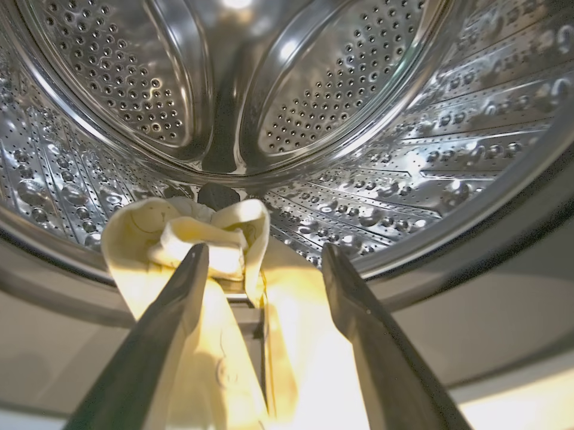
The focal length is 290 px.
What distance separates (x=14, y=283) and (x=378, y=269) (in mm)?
209

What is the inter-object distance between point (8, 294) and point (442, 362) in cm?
21.3

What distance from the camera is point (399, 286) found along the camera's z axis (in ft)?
0.621

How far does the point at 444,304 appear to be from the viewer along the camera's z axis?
0.165 meters

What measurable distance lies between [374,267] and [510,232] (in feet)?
0.266

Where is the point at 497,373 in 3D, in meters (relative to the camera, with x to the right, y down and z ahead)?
(0.096, 0.072, 0.137)

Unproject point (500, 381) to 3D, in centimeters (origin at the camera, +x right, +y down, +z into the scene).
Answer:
(9.7, 7.6, 13.7)

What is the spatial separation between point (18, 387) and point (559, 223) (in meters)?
0.246

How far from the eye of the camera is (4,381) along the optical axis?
0.108 m

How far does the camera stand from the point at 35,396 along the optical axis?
4.47 inches

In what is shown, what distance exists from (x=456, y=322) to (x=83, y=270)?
0.697 ft

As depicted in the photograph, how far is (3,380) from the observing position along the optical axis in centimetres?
10.8

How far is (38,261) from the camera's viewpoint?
14.9 centimetres

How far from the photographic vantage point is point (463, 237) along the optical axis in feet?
0.573

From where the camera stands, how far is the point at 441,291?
0.559ft

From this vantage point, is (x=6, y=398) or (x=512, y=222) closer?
(x=6, y=398)

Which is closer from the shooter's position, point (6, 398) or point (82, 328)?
point (6, 398)

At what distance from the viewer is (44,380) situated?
0.392 ft

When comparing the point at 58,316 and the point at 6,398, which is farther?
the point at 58,316

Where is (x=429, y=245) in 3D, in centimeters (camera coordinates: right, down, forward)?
(8.9, 1.9, 18.9)

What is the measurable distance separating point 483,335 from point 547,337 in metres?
0.025
